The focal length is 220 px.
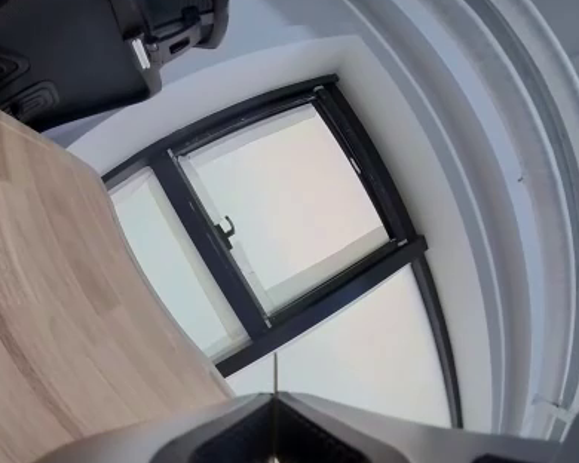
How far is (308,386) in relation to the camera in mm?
902

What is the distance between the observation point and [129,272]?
1.314ft

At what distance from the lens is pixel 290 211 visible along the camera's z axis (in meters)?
0.988

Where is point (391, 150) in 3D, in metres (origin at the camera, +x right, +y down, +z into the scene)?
(0.463, -0.382, 1.010)

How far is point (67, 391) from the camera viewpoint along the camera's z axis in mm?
117

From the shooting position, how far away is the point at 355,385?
0.960 m

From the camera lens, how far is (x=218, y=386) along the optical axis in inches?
18.07

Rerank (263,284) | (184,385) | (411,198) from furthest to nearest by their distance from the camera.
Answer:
(411,198)
(263,284)
(184,385)

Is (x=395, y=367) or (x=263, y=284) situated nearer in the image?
(x=263, y=284)

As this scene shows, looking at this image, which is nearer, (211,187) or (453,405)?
(211,187)

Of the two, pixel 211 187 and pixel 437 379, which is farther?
pixel 437 379

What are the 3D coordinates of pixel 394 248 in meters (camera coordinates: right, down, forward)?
(0.492, 0.066, 1.022)

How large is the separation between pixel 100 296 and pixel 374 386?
1279 mm

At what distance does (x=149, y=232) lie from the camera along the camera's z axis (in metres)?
0.819

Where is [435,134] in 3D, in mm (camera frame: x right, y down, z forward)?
(582, -411, 834)

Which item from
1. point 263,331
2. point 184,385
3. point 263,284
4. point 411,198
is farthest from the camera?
point 411,198

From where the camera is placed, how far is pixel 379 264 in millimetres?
960

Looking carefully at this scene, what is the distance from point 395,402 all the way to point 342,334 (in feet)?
2.040

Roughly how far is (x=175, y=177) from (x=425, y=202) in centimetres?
105.5

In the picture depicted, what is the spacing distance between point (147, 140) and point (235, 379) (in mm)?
1051

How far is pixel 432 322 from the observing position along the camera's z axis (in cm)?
109.5

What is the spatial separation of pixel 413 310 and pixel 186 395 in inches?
46.14

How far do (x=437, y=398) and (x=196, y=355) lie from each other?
62.08 inches
